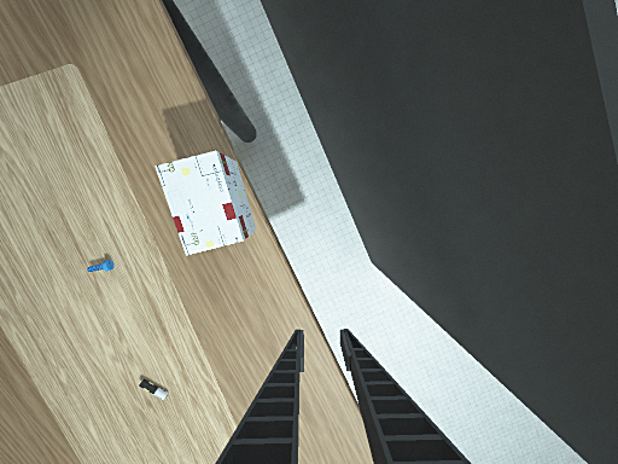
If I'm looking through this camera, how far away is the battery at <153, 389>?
36.6 centimetres
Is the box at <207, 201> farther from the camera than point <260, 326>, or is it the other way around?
point <260, 326>
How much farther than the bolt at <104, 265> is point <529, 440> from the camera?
121.7 centimetres
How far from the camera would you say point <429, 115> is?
33.0 centimetres
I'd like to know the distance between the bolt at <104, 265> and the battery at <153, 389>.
20.6 centimetres
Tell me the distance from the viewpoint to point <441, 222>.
42.4 centimetres
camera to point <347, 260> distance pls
129.6 centimetres
